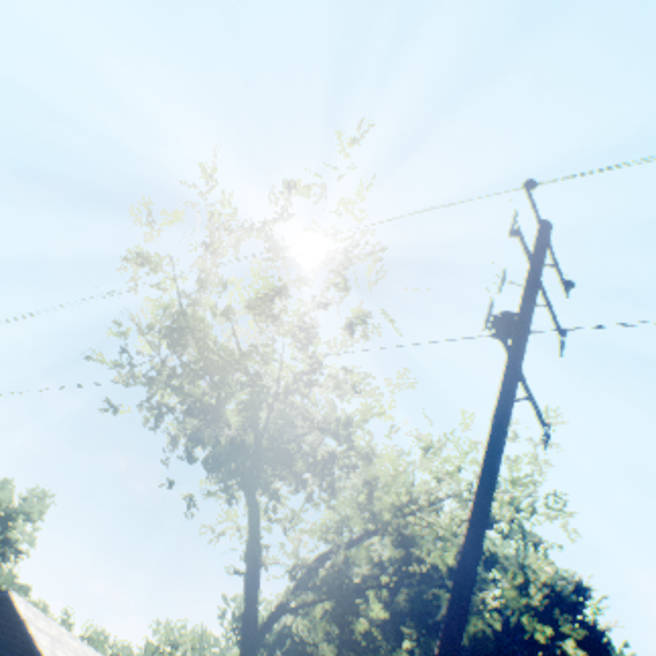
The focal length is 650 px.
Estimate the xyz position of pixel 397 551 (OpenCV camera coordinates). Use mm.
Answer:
(2413, 8543, 25396)

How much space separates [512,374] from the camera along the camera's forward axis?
8.73m

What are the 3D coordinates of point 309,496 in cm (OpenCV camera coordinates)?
(-83, 608, 2350)

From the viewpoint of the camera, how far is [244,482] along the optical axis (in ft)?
65.0

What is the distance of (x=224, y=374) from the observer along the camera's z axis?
2121 centimetres

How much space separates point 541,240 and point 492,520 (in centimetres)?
1456

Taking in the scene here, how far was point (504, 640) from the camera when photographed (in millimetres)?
37995

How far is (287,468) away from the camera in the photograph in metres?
21.4

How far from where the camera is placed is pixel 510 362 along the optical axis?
8.57 m

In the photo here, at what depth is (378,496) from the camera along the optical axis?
19.9m

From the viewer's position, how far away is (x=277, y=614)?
17.4m

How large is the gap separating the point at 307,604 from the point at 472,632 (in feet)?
15.0

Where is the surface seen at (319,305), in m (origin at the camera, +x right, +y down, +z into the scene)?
(-0.34, -0.55, 16.32)

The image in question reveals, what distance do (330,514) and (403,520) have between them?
513cm

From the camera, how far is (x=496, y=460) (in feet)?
26.0
